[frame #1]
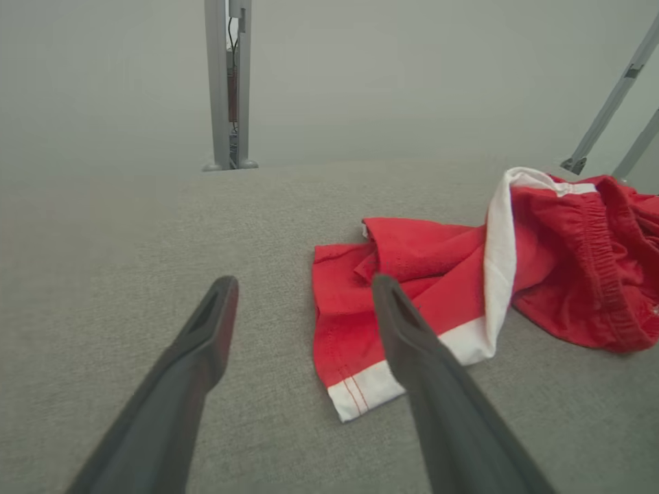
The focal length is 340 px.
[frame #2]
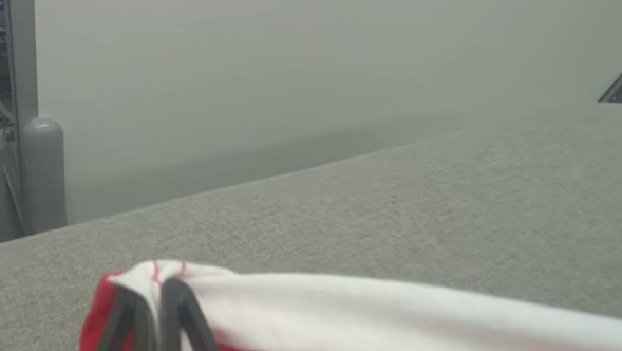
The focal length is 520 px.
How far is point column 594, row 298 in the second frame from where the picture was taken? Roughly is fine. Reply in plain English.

From the lens, point column 594, row 298 in the second frame is about 31 cm away.

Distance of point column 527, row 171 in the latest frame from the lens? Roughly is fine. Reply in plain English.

The distance from the camera to point column 527, row 171 in the latest frame is 40 cm.

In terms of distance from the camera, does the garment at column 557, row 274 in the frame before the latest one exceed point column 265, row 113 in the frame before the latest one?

No

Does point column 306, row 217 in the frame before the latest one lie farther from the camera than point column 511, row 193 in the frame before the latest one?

Yes

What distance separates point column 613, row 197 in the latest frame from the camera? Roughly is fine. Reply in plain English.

Along the camera's viewing axis, point column 613, row 197 in the latest frame is 40 cm out.

